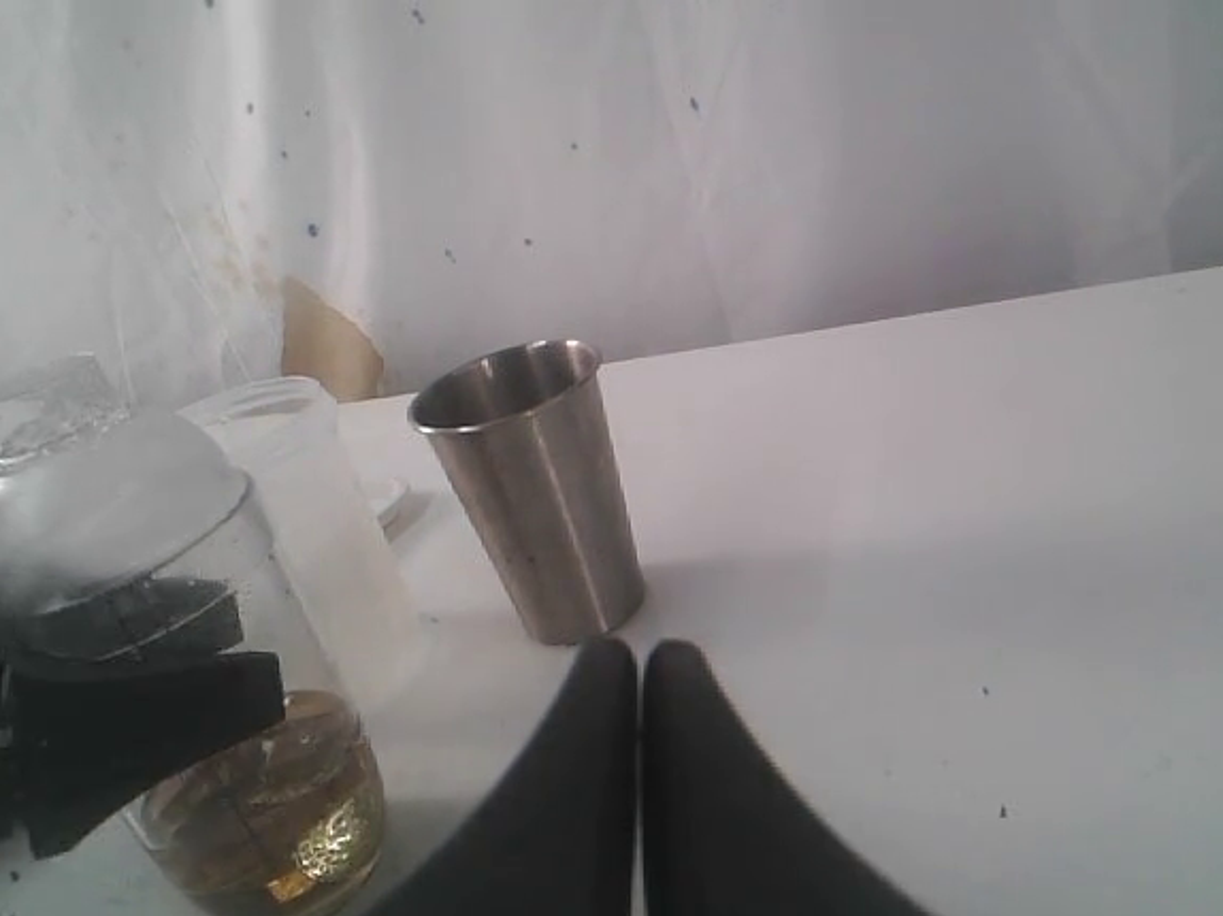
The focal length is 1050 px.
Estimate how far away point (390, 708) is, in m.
0.478
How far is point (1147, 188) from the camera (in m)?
0.697
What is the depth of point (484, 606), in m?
0.537
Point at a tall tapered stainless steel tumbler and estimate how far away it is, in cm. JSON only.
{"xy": [514, 424], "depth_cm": 41.4}
